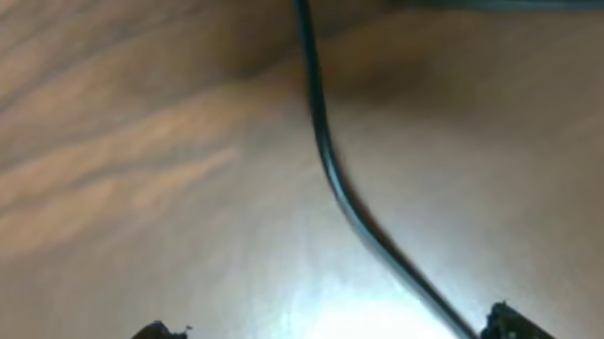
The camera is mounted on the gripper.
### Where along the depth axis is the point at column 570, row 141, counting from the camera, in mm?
Approx. 166mm.

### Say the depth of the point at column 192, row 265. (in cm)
Approx. 18.1cm.

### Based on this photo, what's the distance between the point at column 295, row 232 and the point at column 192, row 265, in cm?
Approx. 3.9cm.

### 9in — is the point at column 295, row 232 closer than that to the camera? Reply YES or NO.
YES.

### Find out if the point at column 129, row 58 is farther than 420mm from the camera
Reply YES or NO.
NO.

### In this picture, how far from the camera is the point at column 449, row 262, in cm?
Approx. 17.3cm.

